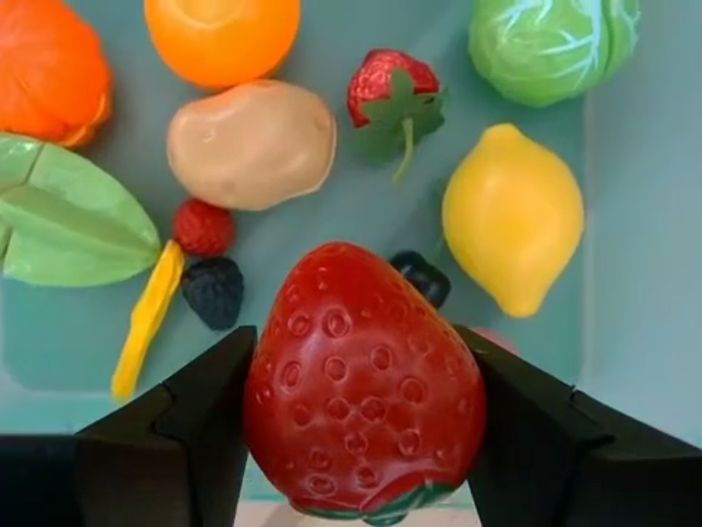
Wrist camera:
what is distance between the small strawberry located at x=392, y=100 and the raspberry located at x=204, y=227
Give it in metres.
0.078 metres
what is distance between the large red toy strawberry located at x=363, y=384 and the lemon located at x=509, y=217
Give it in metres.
0.100 metres
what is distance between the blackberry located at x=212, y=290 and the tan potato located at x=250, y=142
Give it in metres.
0.053 metres
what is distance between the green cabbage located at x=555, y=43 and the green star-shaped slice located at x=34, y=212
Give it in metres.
0.170 metres
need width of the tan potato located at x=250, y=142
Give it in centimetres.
3.9 centimetres
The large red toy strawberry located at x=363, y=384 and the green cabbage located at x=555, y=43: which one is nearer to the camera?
the large red toy strawberry
